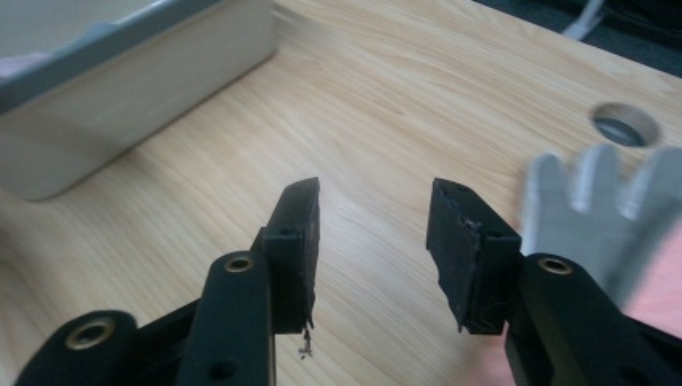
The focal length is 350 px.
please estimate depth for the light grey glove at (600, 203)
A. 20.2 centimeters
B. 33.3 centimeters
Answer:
A. 20.2 centimeters
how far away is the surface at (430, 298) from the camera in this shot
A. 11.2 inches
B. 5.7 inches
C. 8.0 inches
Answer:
C. 8.0 inches
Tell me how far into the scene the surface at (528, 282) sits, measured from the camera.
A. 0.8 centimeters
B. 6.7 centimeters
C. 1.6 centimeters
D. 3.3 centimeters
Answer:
B. 6.7 centimeters
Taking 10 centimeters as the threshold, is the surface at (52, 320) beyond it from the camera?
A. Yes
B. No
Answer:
A. Yes
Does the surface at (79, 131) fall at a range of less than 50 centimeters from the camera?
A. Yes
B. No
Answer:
A. Yes
